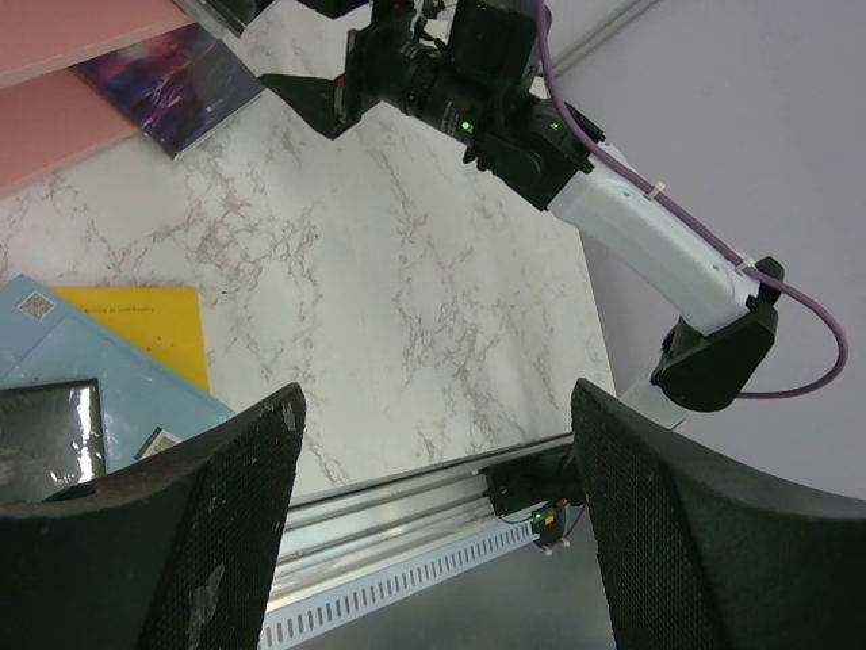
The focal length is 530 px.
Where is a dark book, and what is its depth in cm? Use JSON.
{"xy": [179, 81], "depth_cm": 54.6}
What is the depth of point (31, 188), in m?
0.485
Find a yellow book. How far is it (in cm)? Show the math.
Position in the image: (157, 318)
Edges: (129, 341), (163, 287)
Size in the image = sqrt((163 - 129)^2 + (341 - 287)^2) = 64 px
Physical size ≈ 6.2 cm
Depth = focal length * physical size / size in the image = 530 * 6.2 / 64 = 51.3 cm
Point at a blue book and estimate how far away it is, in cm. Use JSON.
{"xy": [52, 344], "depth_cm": 44.1}
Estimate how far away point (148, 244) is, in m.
0.537
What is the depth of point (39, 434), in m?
0.409
